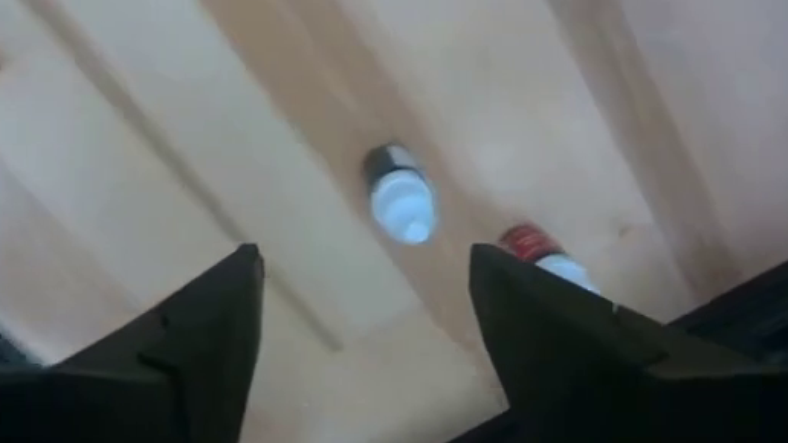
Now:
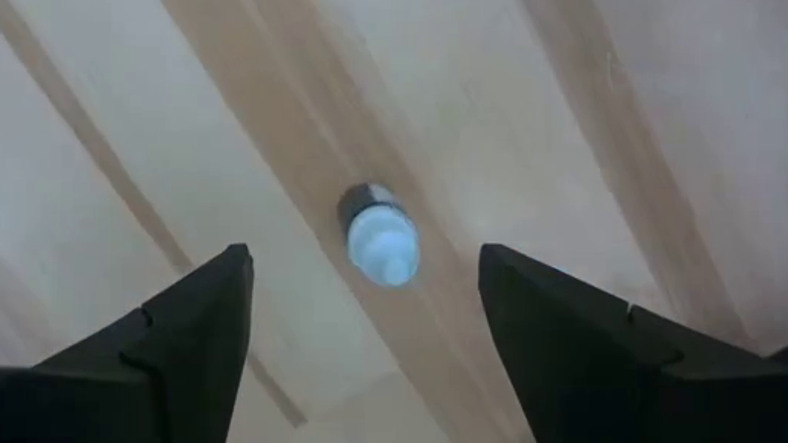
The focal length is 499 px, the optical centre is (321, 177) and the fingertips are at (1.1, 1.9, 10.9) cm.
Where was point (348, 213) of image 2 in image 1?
[370, 172]
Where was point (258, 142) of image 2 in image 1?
[285, 113]
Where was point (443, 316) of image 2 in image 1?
[459, 260]
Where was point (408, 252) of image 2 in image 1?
[427, 213]
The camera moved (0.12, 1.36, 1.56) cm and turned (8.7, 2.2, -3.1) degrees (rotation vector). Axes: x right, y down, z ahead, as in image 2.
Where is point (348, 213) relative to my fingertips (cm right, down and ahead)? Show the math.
Match in image 1: (370, 172)
Lens distortion: small
With the camera's turn undone = (370, 172) rotated by (-8.7, -2.2, 3.1) degrees = (349, 250)
Disparity in y = 250 - 213 = 37 px
Pixels from centre = 250 - 177 = 73 px
Depth = (focal length × move down - pixels from centre × move ahead) / disparity = (499 × 1.36 - 73 × 1.56) / 37 = (678.64 - 113.88) / 37 = 564.76 / 37 = 15.3 cm
Right of the camera = (x - centre x) × depth / focal length = (348 - 321) × 15.3 / 499 = 0.8 cm
Down from the camera = (y - centre y) × depth / focal length = (213 - 177) × 15.3 / 499 = 1.1 cm
From the fingertips = (right, down, depth) - fingertips = (0.8, 1.1, 15.3) - (1.1, 1.9, 10.9) = (-0.3, -0.8, 4.4) cm
Between the fingers? no
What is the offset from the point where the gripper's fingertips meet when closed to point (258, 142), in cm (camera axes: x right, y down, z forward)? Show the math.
Match in image 1: (285, 113)
Lens distortion: small
With the camera's turn undone = (285, 113) rotated by (-8.7, -2.2, 3.1) degrees = (267, 187)
Disparity in y = 187 - 142 = 45 px
Pixels from centre = 187 - 177 = 10 px
Depth = (focal length × move down - pixels from centre × move ahead) / disparity = (499 × 1.36 - 10 × 1.56) / 45 = (678.64 - 15.6) / 45 = 663.04 / 45 = 14.7 cm
Right of the camera = (x - centre x) × depth / focal length = (258 - 321) × 14.7 / 499 = -1.9 cm
Down from the camera = (y - centre y) × depth / focal length = (142 - 177) × 14.7 / 499 = -1.0 cm
From the fingertips = (right, down, depth) - fingertips = (-1.9, -1.0, 14.7) - (1.1, 1.9, 10.9) = (-3.0, -2.9, 3.8) cm
Between the fingers? no
